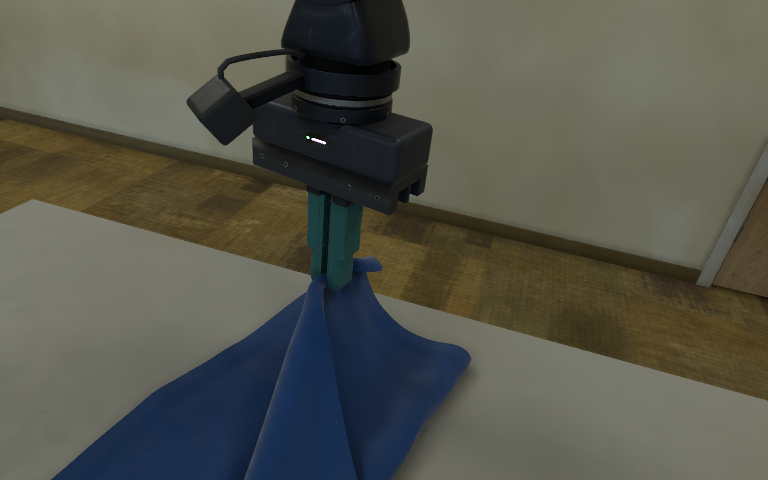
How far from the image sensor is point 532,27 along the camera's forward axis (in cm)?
179.3

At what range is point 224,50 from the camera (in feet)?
7.135

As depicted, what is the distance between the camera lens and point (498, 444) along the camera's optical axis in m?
0.363

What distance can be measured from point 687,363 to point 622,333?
0.201 meters

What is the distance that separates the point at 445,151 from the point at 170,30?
1.282 metres

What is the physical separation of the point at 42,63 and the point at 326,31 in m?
2.834

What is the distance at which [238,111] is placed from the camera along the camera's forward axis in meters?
0.260

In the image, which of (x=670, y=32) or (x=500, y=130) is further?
(x=500, y=130)

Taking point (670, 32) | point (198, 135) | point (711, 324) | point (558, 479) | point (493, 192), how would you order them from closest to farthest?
1. point (558, 479)
2. point (670, 32)
3. point (711, 324)
4. point (493, 192)
5. point (198, 135)

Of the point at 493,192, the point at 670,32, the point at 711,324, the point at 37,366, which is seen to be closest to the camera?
the point at 37,366

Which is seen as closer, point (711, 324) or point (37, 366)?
point (37, 366)

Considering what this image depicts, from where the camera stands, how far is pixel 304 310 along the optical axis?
1.183 feet

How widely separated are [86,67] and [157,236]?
7.700 feet

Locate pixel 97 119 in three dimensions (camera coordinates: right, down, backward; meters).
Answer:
(-1.410, -0.593, -2.545)

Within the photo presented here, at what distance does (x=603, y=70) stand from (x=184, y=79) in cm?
172.7

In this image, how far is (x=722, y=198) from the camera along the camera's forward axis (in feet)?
6.131

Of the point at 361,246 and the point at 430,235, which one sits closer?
the point at 361,246

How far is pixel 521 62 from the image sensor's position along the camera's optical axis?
185.6 centimetres

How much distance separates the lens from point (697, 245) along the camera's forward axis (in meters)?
1.973

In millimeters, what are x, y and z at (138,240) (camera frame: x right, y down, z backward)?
(-253, 1, -533)

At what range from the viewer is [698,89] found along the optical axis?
1733mm

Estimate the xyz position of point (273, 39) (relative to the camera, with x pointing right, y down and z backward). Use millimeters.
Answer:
(-446, -810, -2089)

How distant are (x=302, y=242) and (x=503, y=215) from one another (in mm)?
834
